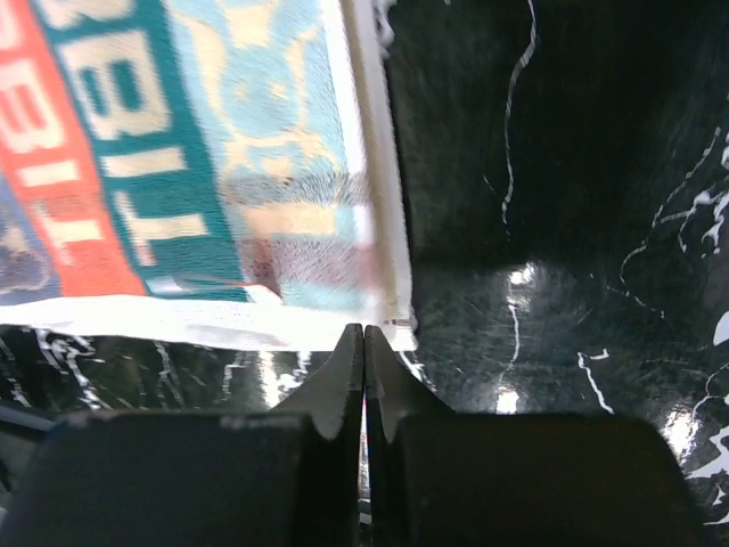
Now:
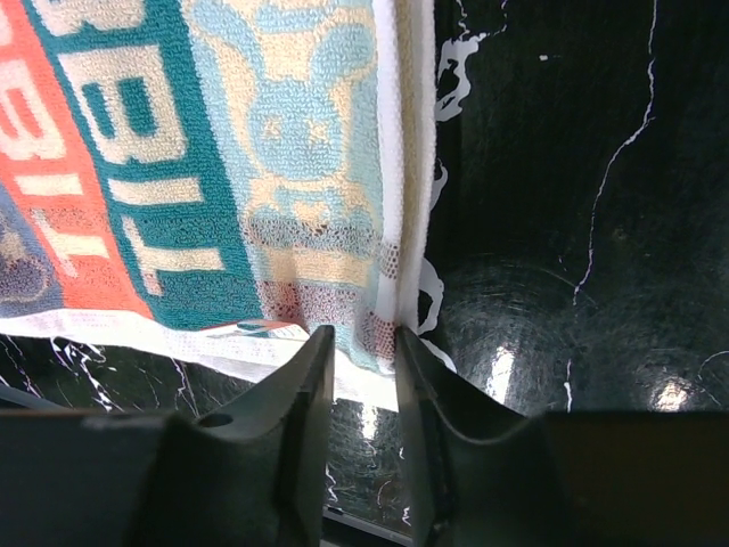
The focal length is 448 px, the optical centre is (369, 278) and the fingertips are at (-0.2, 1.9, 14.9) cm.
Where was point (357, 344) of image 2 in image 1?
[327, 291]
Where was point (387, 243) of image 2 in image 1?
[357, 177]
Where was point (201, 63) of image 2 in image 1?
[179, 40]
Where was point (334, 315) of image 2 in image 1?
[299, 270]
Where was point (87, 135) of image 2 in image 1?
[83, 117]
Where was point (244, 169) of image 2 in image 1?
[219, 133]
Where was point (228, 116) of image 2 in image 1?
[204, 86]
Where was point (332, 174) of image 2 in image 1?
[291, 129]
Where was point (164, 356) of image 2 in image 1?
[146, 338]
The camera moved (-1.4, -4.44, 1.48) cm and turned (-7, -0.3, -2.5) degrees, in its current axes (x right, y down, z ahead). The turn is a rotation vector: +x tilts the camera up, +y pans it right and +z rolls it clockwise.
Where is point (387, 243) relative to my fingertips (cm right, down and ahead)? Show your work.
Match in image 1: (357, 177)
Lens distortion: small
Without the rotation = (357, 177) rotated by (7, 0.3, 2.5) degrees = (365, 117)
Disparity in y = 117 - 243 = -126 px
Pixels from centre = 117 - 278 = -161 px
Depth = (focal length * move down - pixels from centre * move ahead) / disparity = (448 * (-4.44) - (-161) * 1.48) / (-126) = (-1989.12 - (-238.28)) / (-126) = -1750.84 / (-126) = 13.9 cm
Right of the camera = (x - centre x) * depth / focal length = (387 - 369) * 13.9 / 448 = 0.6 cm
Down from the camera = (y - centre y) * depth / focal length = (243 - 278) * 13.9 / 448 = -1.1 cm
From the fingertips = (right, down, depth) - fingertips = (0.6, -1.1, 13.9) - (-0.2, 1.9, 14.9) = (0.8, -3.0, -1.0) cm
Is that point where the fingertips would close? no
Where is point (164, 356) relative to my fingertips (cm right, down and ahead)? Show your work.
Match in image 1: (146, 338)
Lens distortion: small
Without the rotation = (146, 338) rotated by (7, 0.3, 2.5) degrees = (149, 273)
Disparity in y = 273 - 356 = -83 px
Pixels from centre = 273 - 278 = -5 px
Depth = (focal length * move down - pixels from centre * move ahead) / disparity = (448 * (-4.44) - (-5) * 1.48) / (-83) = (-1989.12 - (-7.4)) / (-83) = -1981.72 / (-83) = 23.9 cm
Right of the camera = (x - centre x) * depth / focal length = (164 - 369) * 23.9 / 448 = -10.9 cm
Down from the camera = (y - centre y) * depth / focal length = (356 - 278) * 23.9 / 448 = 4.2 cm
From the fingertips = (right, down, depth) - fingertips = (-10.9, 4.2, 23.9) - (-0.2, 1.9, 14.9) = (-10.7, 2.3, 9.0) cm
Is that point where the fingertips would close? no
